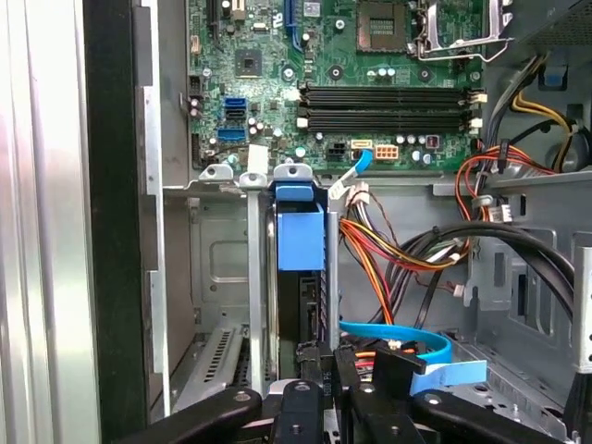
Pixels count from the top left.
- farthest of the spot at pixel [482, 395] and the spot at pixel [467, 213]: The spot at pixel [467, 213]
- the spot at pixel [181, 172] depth from viewpoint: 27.7 cm
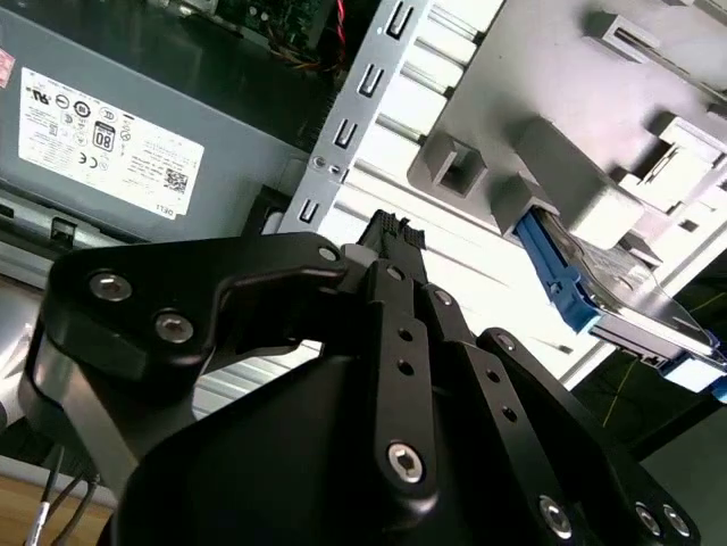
- farthest of the spot at pixel [434, 302] and the spot at pixel [708, 472]: The spot at pixel [708, 472]
- the spot at pixel [247, 147] depth from viewpoint: 19.6 cm
